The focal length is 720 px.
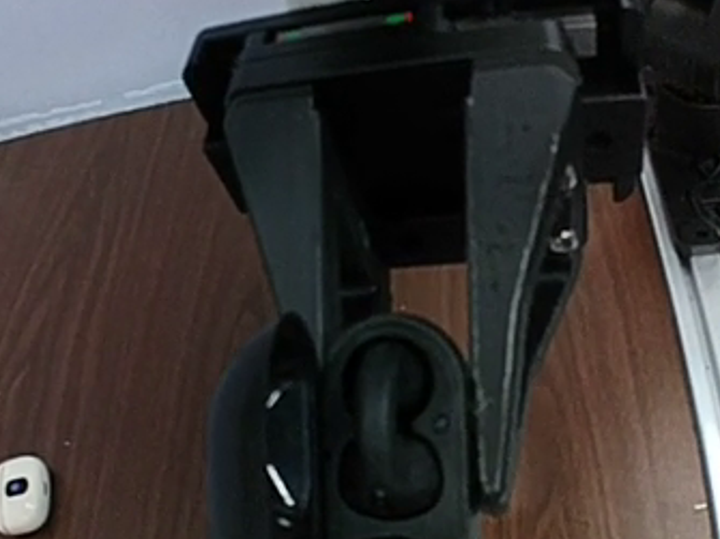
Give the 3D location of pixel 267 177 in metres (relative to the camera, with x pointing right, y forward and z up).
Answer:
(-0.017, 0.133, 0.017)

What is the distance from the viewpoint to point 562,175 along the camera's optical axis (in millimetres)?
126

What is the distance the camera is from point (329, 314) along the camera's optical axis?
12.2 centimetres

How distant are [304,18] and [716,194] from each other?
38.7 cm

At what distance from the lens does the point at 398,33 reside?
0.139 metres

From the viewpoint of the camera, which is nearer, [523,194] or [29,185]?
[523,194]

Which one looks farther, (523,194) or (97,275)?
(97,275)

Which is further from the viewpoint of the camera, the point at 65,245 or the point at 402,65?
the point at 65,245

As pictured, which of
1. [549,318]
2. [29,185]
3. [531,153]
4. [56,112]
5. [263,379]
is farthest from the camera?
[56,112]

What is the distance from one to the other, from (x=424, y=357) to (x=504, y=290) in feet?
0.061

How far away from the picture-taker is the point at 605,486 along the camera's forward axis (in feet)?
1.200

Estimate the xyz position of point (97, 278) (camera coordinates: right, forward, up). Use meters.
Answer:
(-0.211, 0.555, -0.007)

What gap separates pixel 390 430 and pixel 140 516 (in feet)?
1.221

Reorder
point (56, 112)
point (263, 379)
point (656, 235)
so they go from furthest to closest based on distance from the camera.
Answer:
point (56, 112) → point (656, 235) → point (263, 379)

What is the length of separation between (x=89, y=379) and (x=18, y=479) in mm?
94

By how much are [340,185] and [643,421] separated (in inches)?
12.13

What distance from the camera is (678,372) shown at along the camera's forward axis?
0.394 metres

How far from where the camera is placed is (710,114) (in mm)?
416

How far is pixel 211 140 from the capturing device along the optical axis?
15.6cm

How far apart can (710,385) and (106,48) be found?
0.636m

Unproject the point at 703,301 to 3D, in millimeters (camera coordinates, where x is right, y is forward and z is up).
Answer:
(214, 415, -20)

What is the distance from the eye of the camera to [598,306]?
434 mm

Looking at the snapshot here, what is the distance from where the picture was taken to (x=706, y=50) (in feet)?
1.214
